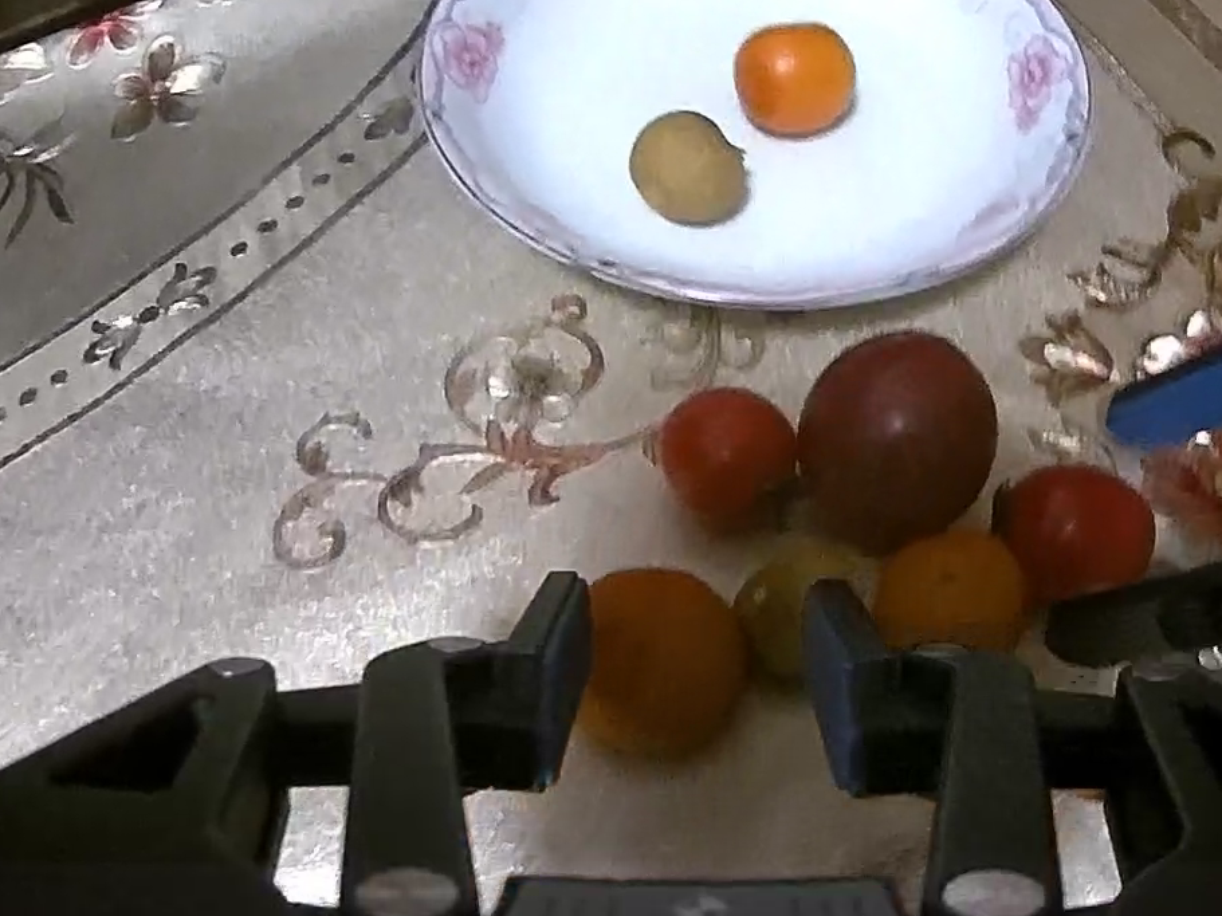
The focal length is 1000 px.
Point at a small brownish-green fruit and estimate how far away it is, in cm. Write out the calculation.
Position in the image: (687, 165)
Endpoints: (645, 126), (731, 217)
Span in pixels = √((731 - 645)² + (217 - 126)²) = 125 px
Physical span ≈ 3.1 cm
Depth = focal length × physical span / span in pixels = 1000 × 3.1 / 125 = 24.8 cm
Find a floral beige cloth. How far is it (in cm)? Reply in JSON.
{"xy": [154, 404], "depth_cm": 22.2}
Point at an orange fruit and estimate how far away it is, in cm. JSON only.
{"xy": [794, 78], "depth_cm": 25.2}
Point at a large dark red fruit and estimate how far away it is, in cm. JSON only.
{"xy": [899, 444], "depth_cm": 18.8}
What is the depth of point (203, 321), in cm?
23.7
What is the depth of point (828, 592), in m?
0.144
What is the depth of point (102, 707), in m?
0.177
